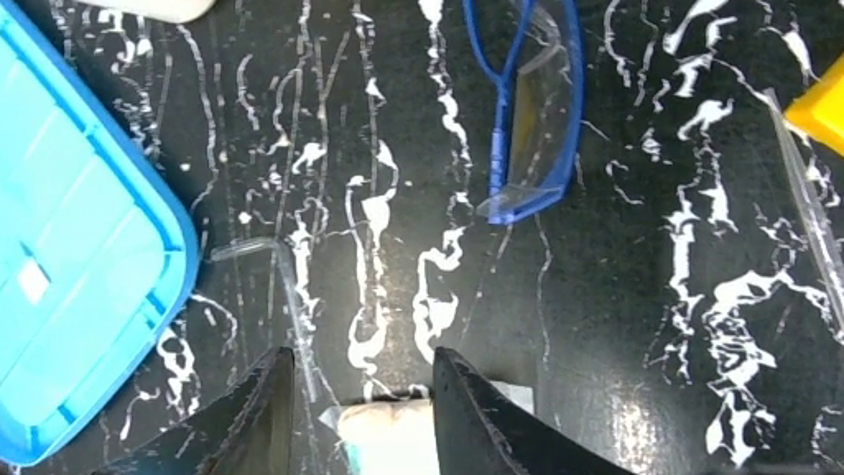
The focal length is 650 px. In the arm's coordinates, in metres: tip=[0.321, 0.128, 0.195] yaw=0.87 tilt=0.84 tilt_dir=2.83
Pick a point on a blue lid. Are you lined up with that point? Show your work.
Blue lid: at (17, 237)
Spot straight below the gripper: (514, 283)
Error right in the image ≈ -0.320 m
Error up in the image ≈ 0.021 m
Image right, in the arm's axes = (cos(yaw), sin(yaw)) = (cos(0.87), sin(0.87)) = (0.645, 0.764)
Image up, in the arm's axes = (-sin(yaw), cos(yaw)) = (-0.764, 0.645)
Move = error right * image right + error up * image up = -0.320 * (0.645, 0.764) + 0.021 * (-0.764, 0.645) = (-0.222, -0.231) m
Goal = tip + move = (0.321, 0.128) + (-0.222, -0.231) = (0.099, -0.103) m
Distance to move = sqrt((-0.222)^2 + (-0.231)^2) = 0.320 m
Lined up (within 0.02 m)? 0.320 >= 0.02, so no
